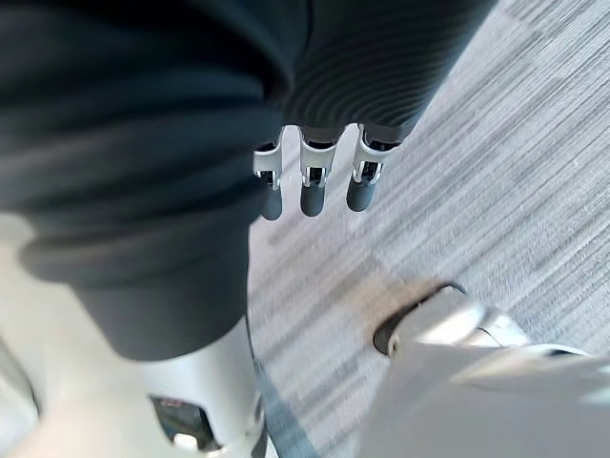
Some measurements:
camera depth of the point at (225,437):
7 centimetres.
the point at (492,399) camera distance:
18 centimetres.
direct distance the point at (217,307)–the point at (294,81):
5 centimetres.
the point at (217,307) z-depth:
7 centimetres.
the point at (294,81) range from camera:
6 centimetres.
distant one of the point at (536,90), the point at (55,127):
The point at (536,90).
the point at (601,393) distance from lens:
15 centimetres.
